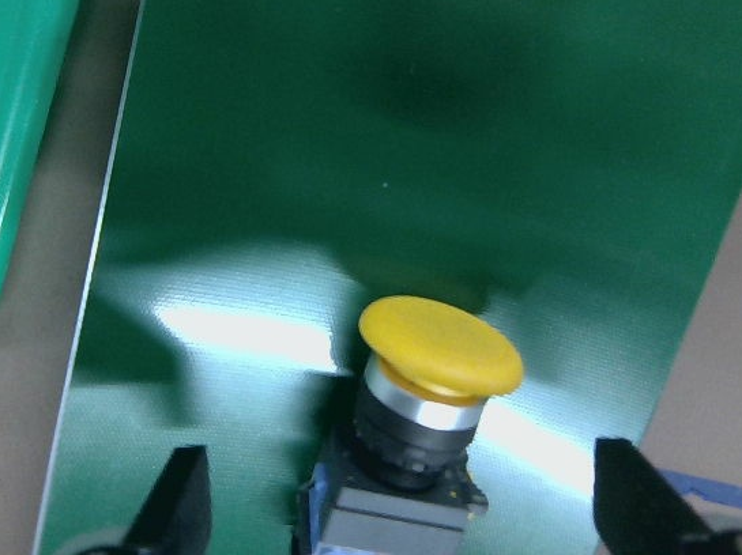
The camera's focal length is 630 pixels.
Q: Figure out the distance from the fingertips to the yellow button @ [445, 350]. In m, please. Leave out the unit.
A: 0.039
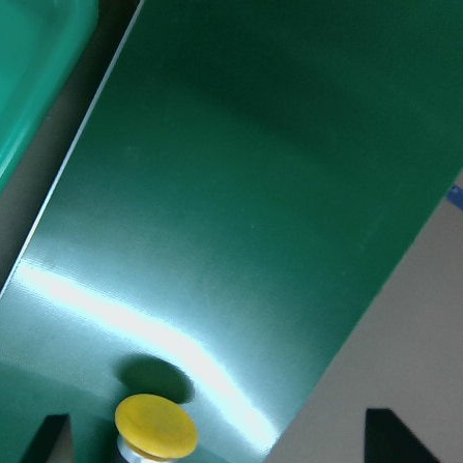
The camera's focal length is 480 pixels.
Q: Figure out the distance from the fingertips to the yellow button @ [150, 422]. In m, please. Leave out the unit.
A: 0.059
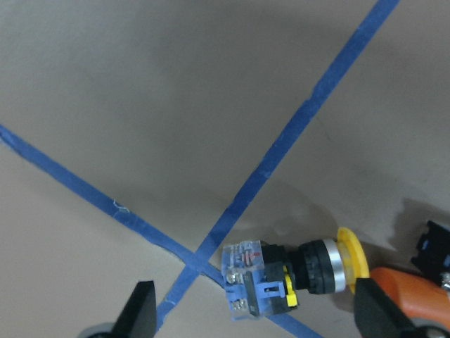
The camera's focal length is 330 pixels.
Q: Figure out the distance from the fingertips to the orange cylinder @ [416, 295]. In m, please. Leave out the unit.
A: 0.089
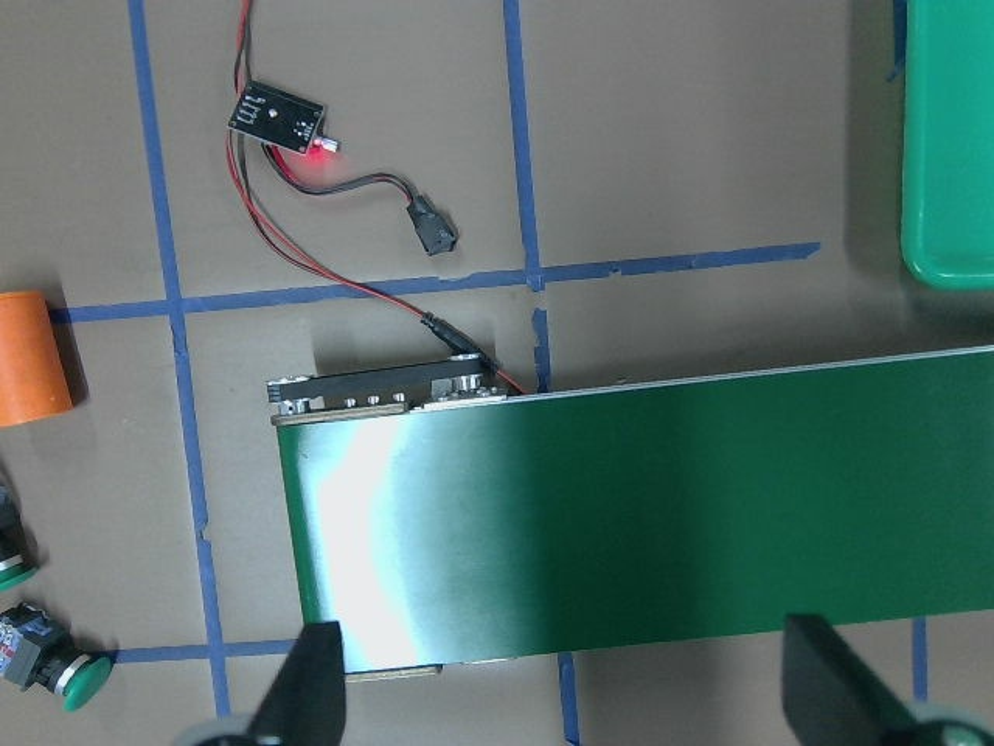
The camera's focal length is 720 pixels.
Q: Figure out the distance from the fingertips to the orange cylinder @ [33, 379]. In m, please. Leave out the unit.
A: 0.422
